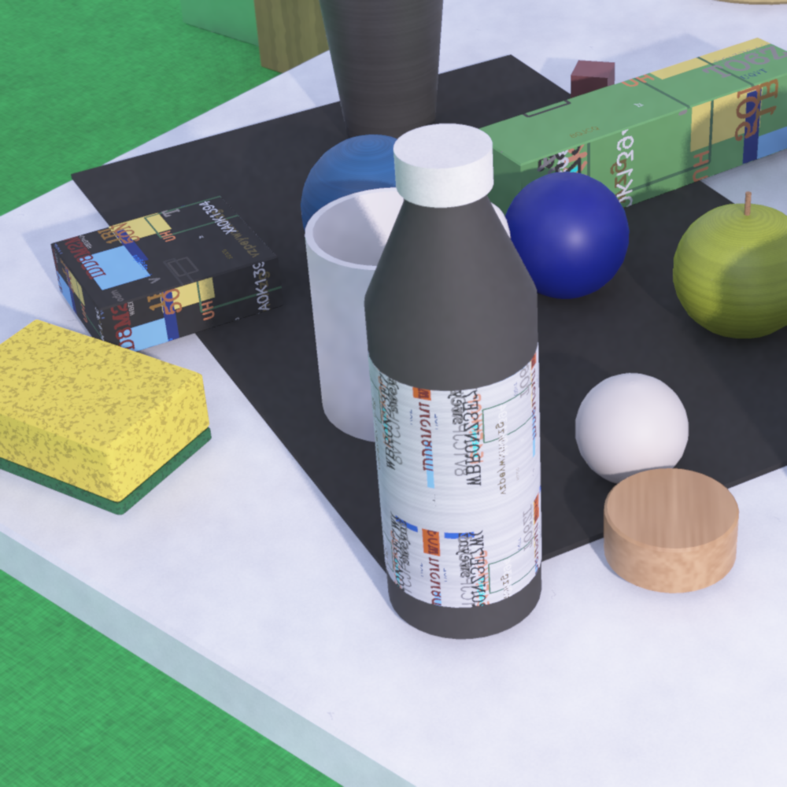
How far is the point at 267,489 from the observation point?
678 millimetres

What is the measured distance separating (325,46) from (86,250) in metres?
2.102

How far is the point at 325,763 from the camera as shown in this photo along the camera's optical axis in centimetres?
58.2

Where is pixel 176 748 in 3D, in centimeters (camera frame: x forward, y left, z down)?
(164.9, 21.0, 34.3)

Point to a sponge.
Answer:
(95, 416)

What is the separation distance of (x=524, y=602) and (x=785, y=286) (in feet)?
0.651

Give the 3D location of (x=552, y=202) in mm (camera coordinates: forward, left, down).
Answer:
(741, -69, -83)

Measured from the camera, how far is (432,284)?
52.3 cm

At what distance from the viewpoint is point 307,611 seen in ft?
2.025

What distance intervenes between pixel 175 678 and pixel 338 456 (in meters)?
0.115

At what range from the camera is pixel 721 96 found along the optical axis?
33.06 inches

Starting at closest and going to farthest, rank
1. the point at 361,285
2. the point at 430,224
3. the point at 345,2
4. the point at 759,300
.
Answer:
the point at 430,224, the point at 361,285, the point at 759,300, the point at 345,2

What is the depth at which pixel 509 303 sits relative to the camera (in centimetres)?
53.0

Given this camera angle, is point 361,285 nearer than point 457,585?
No

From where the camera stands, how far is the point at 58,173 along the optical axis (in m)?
2.676

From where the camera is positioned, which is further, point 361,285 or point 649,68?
point 649,68

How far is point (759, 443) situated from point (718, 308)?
0.067m

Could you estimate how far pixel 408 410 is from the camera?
0.545 meters
